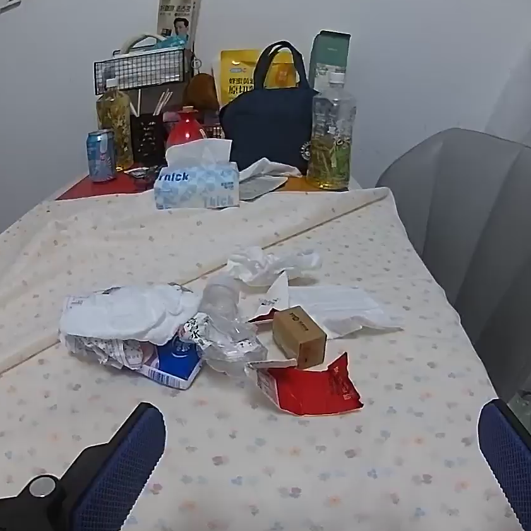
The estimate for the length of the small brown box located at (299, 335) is 61 mm.
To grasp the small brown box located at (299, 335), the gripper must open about 37 mm.
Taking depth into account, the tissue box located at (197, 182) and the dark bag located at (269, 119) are 266 mm apart.
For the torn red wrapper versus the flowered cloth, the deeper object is the torn red wrapper.
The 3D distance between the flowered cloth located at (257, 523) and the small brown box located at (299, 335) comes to 152 mm.
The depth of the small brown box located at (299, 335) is 309 mm.
